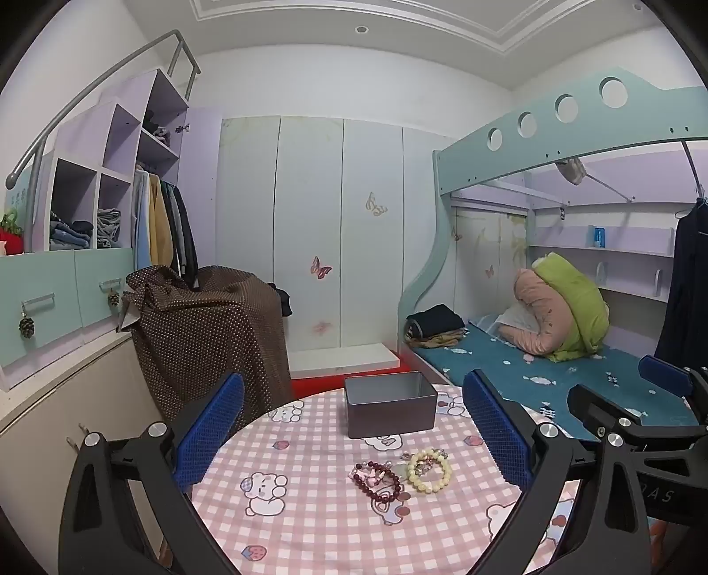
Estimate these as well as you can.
Query: Of the spot at pixel (434, 514) and the open grey metal box at (390, 405), which is a longer way from the camera?
Result: the open grey metal box at (390, 405)
Query: is the bed at (553, 381) closer than 170 centimetres to the camera
Return a boolean.
Result: true
Query: Which is closer: the round table at (310, 522), the spot at pixel (470, 453)?
Result: the round table at (310, 522)
